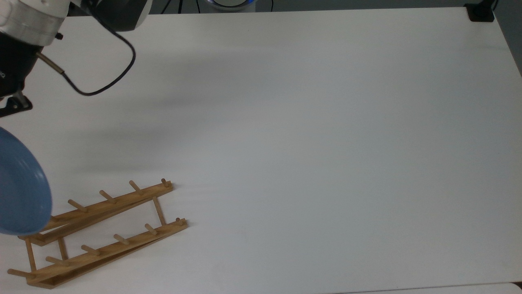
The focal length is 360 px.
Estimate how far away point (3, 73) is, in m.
0.510
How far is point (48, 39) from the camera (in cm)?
50.2
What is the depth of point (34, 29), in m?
0.477
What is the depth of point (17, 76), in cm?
51.2
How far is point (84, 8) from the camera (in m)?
0.562
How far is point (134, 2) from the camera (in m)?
0.553
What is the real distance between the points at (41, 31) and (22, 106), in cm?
11.8
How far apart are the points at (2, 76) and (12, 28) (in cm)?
8.4
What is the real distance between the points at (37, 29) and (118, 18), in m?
0.116
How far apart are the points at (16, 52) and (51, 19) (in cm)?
6.5
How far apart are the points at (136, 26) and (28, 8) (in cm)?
16.4
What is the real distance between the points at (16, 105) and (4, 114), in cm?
2.5
